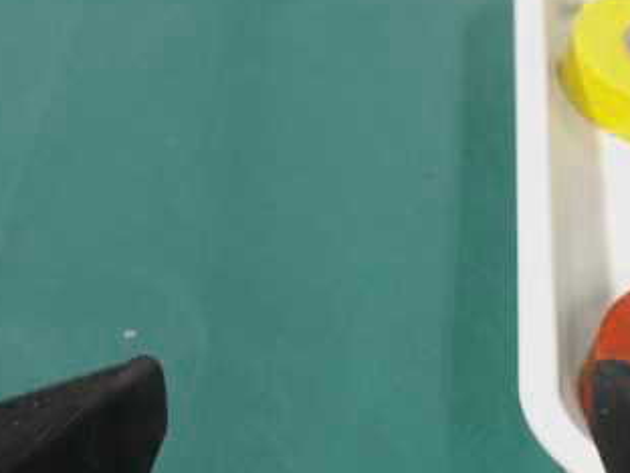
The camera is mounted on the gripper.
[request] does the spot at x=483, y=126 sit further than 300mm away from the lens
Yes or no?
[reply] yes
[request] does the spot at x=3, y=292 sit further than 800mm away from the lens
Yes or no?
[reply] no
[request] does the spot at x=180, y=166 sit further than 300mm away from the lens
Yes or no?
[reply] yes
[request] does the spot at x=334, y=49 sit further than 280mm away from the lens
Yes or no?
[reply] yes
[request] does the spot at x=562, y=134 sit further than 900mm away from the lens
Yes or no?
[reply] no
